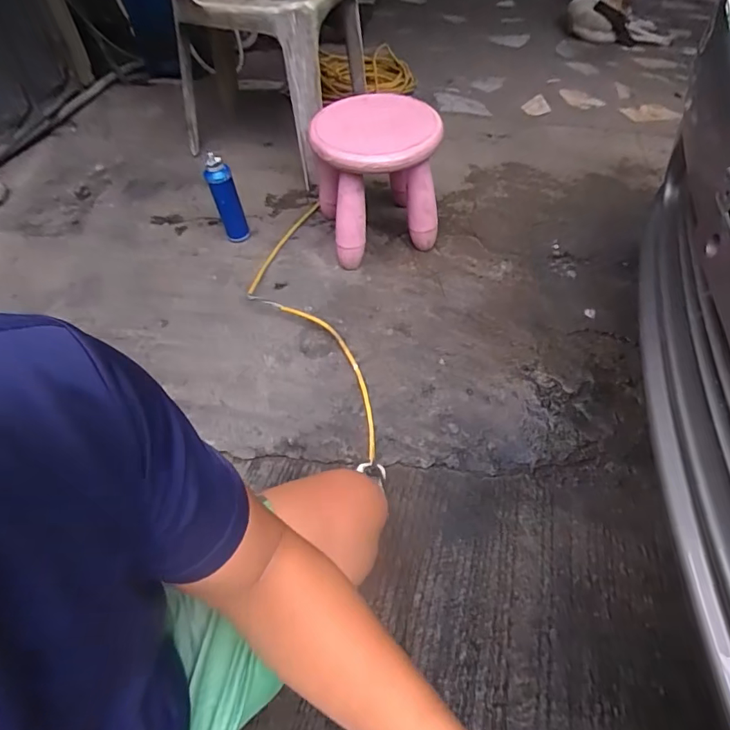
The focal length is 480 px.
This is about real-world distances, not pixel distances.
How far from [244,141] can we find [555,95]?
3.773 feet

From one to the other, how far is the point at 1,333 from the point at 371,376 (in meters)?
0.813

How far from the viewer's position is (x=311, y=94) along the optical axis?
4.178ft

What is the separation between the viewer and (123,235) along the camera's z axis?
4.419 ft

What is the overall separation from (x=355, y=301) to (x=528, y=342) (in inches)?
15.60

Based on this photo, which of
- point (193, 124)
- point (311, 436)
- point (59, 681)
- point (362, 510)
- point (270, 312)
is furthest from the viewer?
point (193, 124)

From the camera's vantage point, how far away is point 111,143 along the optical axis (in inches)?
63.67

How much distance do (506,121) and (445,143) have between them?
0.284m

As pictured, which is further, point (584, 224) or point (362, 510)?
point (584, 224)

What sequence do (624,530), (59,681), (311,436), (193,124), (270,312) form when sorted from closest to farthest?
(59,681) < (624,530) < (311,436) < (270,312) < (193,124)

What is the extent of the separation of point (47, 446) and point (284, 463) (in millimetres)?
798

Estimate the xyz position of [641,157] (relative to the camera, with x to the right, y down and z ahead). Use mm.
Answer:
(816, -613, 1410)

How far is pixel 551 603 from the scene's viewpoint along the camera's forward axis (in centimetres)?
78.5

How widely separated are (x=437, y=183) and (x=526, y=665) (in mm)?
1174

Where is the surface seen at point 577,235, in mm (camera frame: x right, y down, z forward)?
(537, -328, 1207)

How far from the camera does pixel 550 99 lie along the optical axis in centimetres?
173.9

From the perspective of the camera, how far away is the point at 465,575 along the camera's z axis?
828 millimetres

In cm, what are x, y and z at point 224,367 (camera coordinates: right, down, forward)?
(-32.3, 0.5, 110.3)

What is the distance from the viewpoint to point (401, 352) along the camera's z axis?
1.038 meters

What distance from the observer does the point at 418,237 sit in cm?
117.6

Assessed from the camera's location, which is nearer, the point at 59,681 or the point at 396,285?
the point at 59,681

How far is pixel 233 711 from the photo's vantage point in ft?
1.661

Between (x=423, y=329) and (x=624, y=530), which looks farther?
(x=423, y=329)
